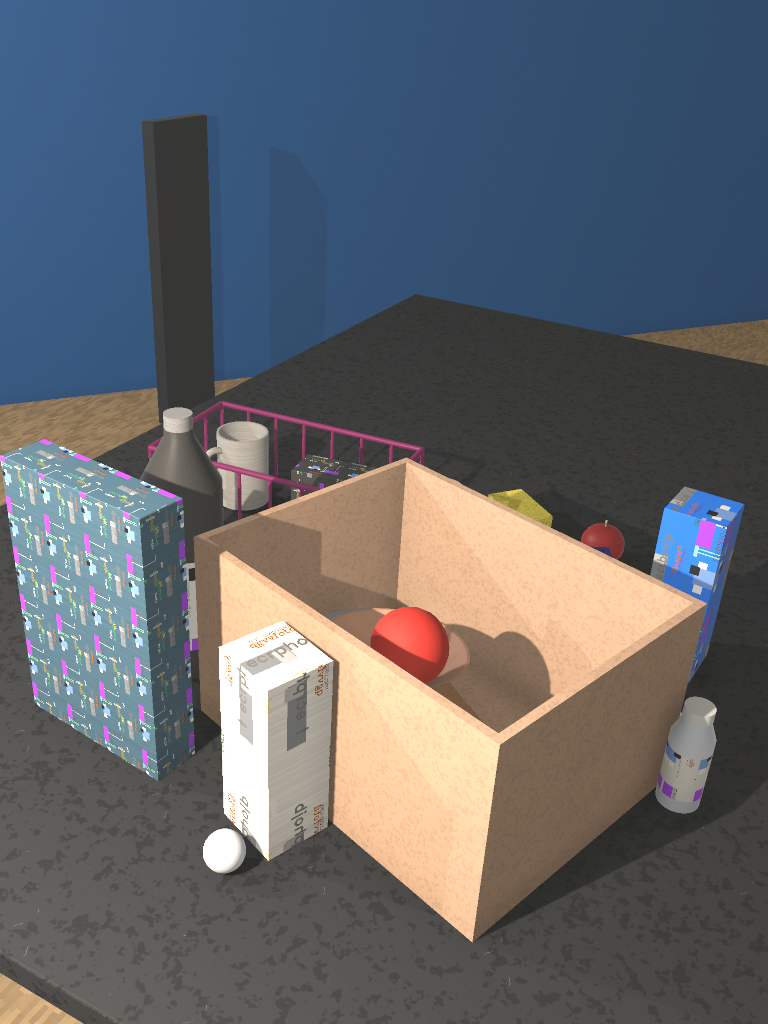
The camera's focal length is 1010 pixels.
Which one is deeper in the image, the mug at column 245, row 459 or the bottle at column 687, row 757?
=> the mug
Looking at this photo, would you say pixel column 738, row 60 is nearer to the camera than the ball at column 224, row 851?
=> no
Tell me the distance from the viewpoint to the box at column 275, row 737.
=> 0.87 metres
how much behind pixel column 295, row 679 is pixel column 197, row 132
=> 2.30 metres
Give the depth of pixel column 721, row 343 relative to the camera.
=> 4.54 metres
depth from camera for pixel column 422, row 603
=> 1.24 metres
